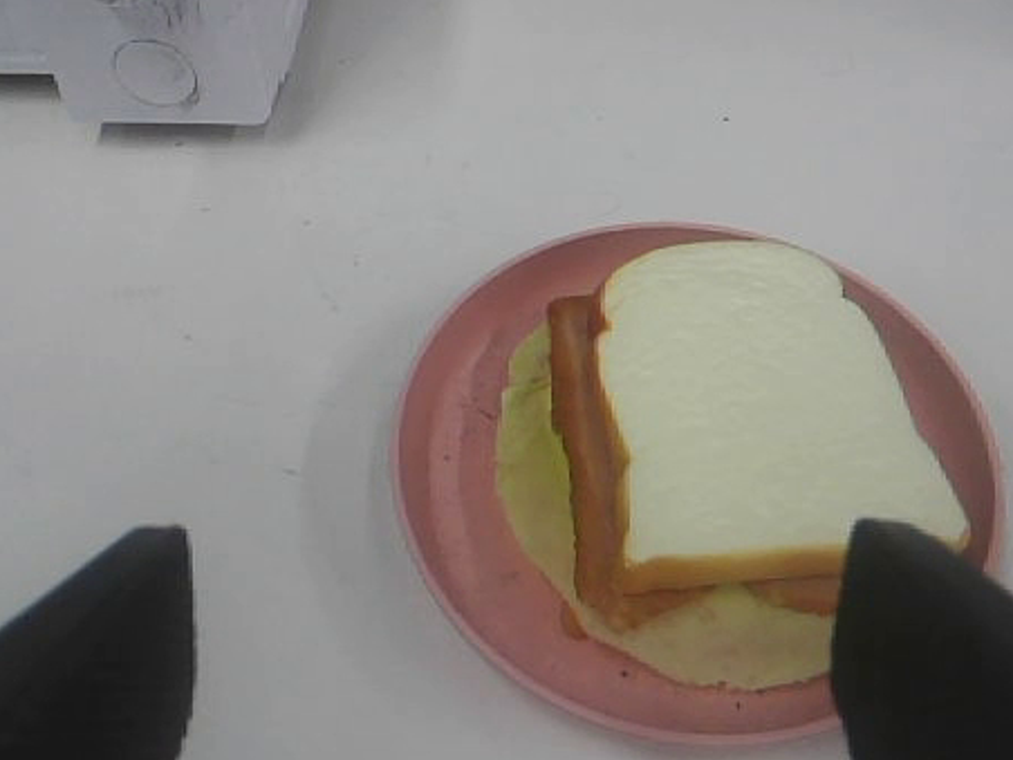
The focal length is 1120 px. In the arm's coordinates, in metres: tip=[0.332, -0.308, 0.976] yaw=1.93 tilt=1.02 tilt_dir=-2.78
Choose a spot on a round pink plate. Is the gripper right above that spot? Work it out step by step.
Round pink plate: at (451, 494)
Spot straight below the gripper: below the image
Error right in the image ≈ -0.018 m
Error up in the image ≈ 0.140 m
Image right, in the arm's axes = (cos(yaw), sin(yaw)) = (cos(1.93), sin(1.93)) = (-0.352, 0.936)
Image up, in the arm's axes = (-sin(yaw), cos(yaw)) = (-0.936, -0.352)
Move = error right × image right + error up × image up = -0.018 × (-0.352, 0.936) + 0.140 × (-0.936, -0.352) = (-0.125, -0.066) m
Goal = tip + move = (0.332, -0.308) + (-0.125, -0.066) = (0.207, -0.374) m
Distance to move = √((-0.125)² + (-0.066)²) = 0.141 m
Lined up (within 0.02 m)? 0.141 ≥ 0.02, so no
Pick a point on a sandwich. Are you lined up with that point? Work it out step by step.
Sandwich: at (740, 436)
Spot straight below the gripper: below the image
Error right in the image ≈ 0.077 m
Error up in the image ≈ 0.141 m
Image right, in the arm's axes = (cos(yaw), sin(yaw)) = (cos(1.93), sin(1.93)) = (-0.352, 0.936)
Image up, in the arm's axes = (-sin(yaw), cos(yaw)) = (-0.936, -0.352)
Move = error right × image right + error up × image up = 0.077 × (-0.352, 0.936) + 0.141 × (-0.936, -0.352) = (-0.159, 0.022) m
Goal = tip + move = (0.332, -0.308) + (-0.159, 0.022) = (0.173, -0.286) m
Distance to move = √((-0.159)² + 0.022²) = 0.161 m
Lined up (within 0.02 m)? 0.161 ≥ 0.02, so no
